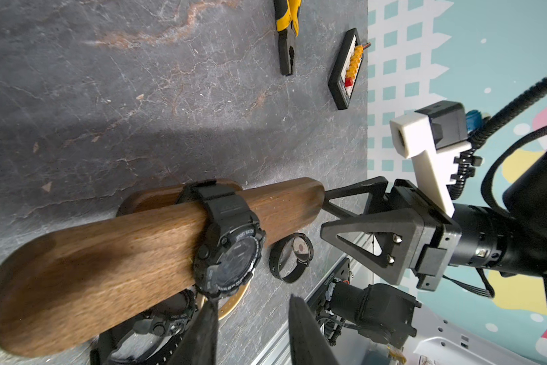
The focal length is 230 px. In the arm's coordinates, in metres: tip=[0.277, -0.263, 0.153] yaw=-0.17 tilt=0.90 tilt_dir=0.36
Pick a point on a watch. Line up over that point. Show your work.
Watch: pixel (228, 253)
Spot straight below the gripper: (183, 272)
Error right in the picture ≈ 0.016 m
Error up in the picture ≈ 0.012 m
Picture right, in the arm's axes = (cos(yaw), sin(yaw)) = (cos(-0.17), sin(-0.17)) = (0.986, -0.169)
Picture up, in the arm's axes = (-sin(yaw), cos(yaw)) = (0.169, 0.986)
Move = error right * picture right + error up * picture up = 0.016 * (0.986, -0.169) + 0.012 * (0.169, 0.986) = (0.018, 0.009) m
New position = tip + move = (0.277, -0.263) + (0.018, 0.009) = (0.295, -0.254) m
Distance to move = sqrt(0.018^2 + 0.009^2) = 0.02012 m
Lined up already (within 0.02 m)? 0.02012 >= 0.02, so no
